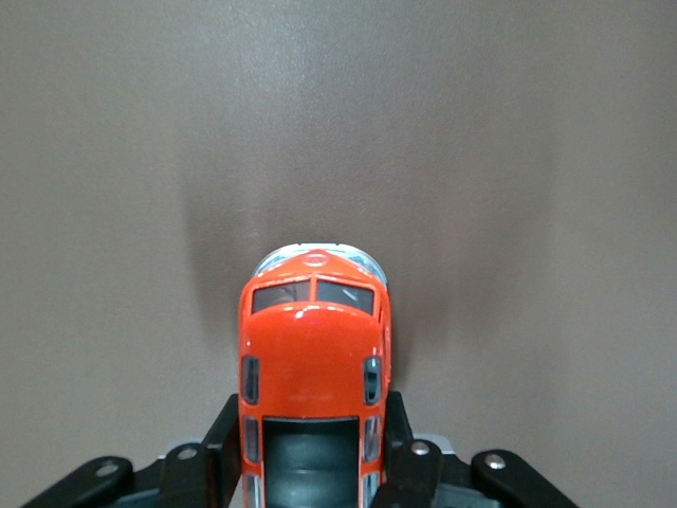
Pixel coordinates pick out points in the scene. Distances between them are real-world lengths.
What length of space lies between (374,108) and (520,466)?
125 mm

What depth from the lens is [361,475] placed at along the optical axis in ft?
0.402

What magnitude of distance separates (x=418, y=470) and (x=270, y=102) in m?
0.132

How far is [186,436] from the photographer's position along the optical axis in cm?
17.4

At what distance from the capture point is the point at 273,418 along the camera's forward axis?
0.119 metres

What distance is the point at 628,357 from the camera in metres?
0.168

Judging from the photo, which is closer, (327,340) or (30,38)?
(327,340)

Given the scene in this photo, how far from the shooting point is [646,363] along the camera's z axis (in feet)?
0.552

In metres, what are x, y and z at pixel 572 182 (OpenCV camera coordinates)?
(0.090, -0.029, 0.158)

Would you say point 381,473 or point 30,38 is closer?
point 381,473

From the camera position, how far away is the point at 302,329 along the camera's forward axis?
0.118 meters

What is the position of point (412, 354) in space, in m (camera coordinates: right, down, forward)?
(0.029, 0.039, 0.168)

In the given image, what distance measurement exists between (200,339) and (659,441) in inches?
7.81

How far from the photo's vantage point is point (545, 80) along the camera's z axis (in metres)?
0.152

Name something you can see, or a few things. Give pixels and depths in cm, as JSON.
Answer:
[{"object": "bus", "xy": [313, 339], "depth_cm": 11.8}]

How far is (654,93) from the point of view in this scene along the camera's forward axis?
0.501 feet

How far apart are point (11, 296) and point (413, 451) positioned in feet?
0.548

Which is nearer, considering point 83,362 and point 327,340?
point 327,340
